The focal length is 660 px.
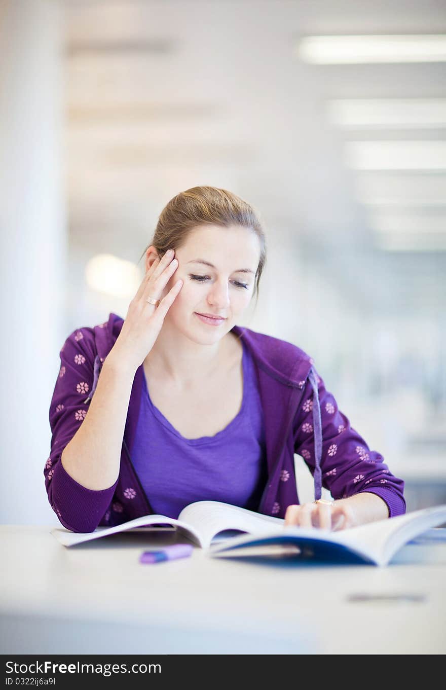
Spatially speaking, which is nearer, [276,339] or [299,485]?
[276,339]

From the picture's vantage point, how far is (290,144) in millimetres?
5461

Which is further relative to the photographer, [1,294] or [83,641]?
[1,294]

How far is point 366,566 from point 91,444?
0.46 meters

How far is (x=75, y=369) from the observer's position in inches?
49.3

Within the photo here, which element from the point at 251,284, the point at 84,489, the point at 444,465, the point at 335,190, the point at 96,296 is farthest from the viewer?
the point at 96,296

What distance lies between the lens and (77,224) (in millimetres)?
7875

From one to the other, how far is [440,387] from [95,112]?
273 inches

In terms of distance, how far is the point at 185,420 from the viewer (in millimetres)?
1275

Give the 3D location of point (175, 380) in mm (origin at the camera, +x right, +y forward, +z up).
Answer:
(-96, 1335, -71)

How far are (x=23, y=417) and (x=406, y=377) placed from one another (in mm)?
8457

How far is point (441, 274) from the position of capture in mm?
10445

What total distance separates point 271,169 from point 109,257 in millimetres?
2837

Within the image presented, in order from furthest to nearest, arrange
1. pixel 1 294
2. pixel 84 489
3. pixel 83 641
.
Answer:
pixel 1 294, pixel 84 489, pixel 83 641

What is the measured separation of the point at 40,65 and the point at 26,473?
5.67 ft

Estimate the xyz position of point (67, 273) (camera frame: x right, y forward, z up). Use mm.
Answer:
(-1904, 8125, 876)

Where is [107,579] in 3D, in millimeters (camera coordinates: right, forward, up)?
(-128, 736, -261)

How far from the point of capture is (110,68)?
4.18m

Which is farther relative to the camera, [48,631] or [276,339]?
[276,339]

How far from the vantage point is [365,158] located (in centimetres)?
547

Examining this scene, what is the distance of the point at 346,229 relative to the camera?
27.6 feet

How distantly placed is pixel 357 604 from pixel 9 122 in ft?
8.32
